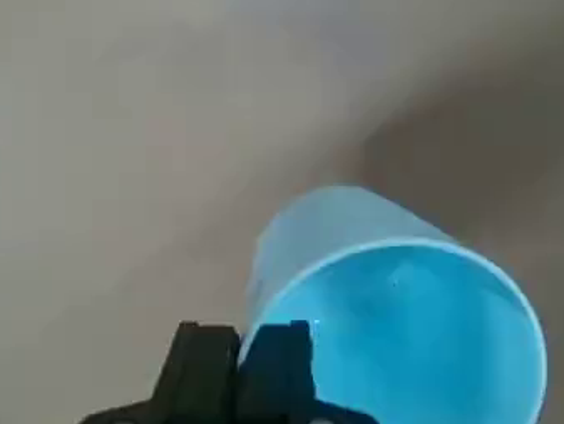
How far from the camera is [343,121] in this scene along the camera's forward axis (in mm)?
297

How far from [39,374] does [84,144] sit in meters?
0.159

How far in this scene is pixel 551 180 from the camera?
289mm

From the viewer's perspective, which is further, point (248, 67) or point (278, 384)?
point (248, 67)

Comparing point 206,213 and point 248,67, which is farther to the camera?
point 206,213

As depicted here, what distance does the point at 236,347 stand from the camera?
0.454 ft

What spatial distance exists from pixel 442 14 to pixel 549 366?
0.608ft

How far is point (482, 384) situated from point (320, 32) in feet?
0.549

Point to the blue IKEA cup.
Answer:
[395, 324]

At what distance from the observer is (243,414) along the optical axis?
11.4cm

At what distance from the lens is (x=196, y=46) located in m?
0.295

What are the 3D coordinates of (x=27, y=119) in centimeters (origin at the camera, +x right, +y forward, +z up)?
(-13.0, 32.9, 4.7)

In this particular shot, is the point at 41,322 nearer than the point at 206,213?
No

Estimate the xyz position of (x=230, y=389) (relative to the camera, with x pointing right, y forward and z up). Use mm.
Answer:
(-10, 123, -33)

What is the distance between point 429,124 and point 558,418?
17.3cm

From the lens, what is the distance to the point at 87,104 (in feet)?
1.045

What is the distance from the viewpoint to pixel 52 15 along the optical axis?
0.302 meters

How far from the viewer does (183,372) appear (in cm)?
12.5
